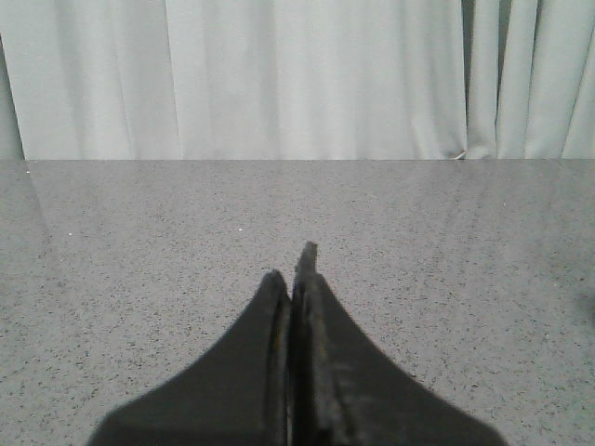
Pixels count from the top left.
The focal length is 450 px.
(1) What's the depth of the pale curtain near (x=278, y=73) in this frame? Use millimetres. Number only.
Solution: 798
(2) What distance is there between the pale curtain near (x=278, y=73) and the spot at pixel (x=229, y=163)? Use millimetres. Number only.
Solution: 183
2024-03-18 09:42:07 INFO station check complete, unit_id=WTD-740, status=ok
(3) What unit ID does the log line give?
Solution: WTD-740
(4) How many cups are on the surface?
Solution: None
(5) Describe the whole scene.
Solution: A speckled grey surface stretches out in front of the camera, mostly empty. A pale, pleated curtain hangs behind it. Dark gripper parts poke up from the bottom of the view, and a bit of something dark shows at the right edge.
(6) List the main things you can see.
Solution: Speckled grey surface, white curtain, black gripper
